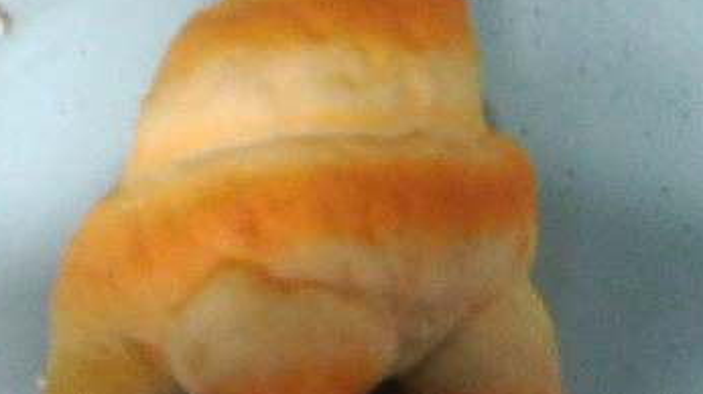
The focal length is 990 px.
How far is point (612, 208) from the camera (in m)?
0.166
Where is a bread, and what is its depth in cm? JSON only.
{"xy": [311, 234], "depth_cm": 10.7}
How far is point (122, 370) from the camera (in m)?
0.113
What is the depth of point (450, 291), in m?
0.115
